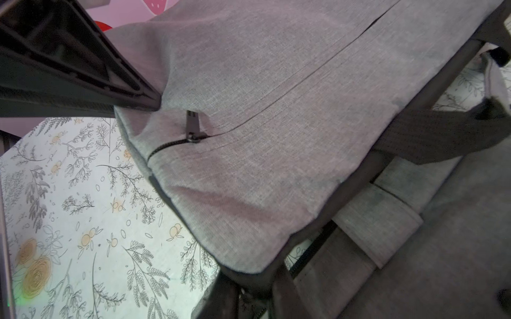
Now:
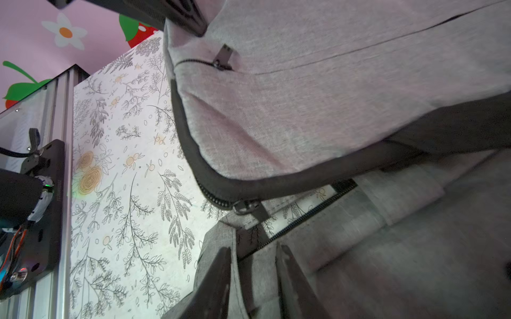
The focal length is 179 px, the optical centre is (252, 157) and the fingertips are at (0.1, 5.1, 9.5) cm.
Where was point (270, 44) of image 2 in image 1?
[232, 94]
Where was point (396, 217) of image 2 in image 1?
[385, 258]
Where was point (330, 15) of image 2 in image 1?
[276, 48]
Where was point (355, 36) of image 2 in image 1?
[304, 61]
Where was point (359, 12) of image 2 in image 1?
[299, 38]
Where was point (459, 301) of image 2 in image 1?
out of view
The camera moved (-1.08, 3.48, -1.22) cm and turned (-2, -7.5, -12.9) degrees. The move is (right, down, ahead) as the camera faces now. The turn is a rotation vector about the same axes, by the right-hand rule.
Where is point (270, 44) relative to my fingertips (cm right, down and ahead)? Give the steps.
Same point in image 1: (232, 94)
Lens distortion: small, but non-square pixels can throw off triangulation
Depth ≈ 13.8 cm
Right of the camera ≈ 1.4 cm
Down from the camera ≈ -8.1 cm
From the fingertips = (right, down, depth) - fingertips = (1.4, -8.1, 13.8) - (0.1, 5.1, 9.5) = (1.3, -13.2, 4.3) cm
Would closing now pinch that exact spot? no
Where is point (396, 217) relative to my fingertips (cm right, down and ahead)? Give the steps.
Same point in image 1: (385, 258)
Lens distortion: small
With the camera's turn undone = (385, 258) rotated by (2, 7.5, 12.9) degrees = (393, 292)
Parallax in y = 292 - 217 = 75 px
Pixels from centre = 292 - 157 = 135 px
Depth = (focal length * move down - pixels from centre * move ahead) / parallax = (179 * 3.48 - 135 * (-1.22)) / 75 = (622.92 - (-164.7)) / 75 = 787.62 / 75 = 10.5 cm
Right of the camera ≈ 8.5 cm
Down from the camera ≈ 3.3 cm
From the fingertips = (right, down, depth) - fingertips = (8.5, 3.3, 10.5) - (0.1, 5.1, 9.5) = (8.4, -1.8, 1.0) cm
Would closing now pinch that exact spot? no
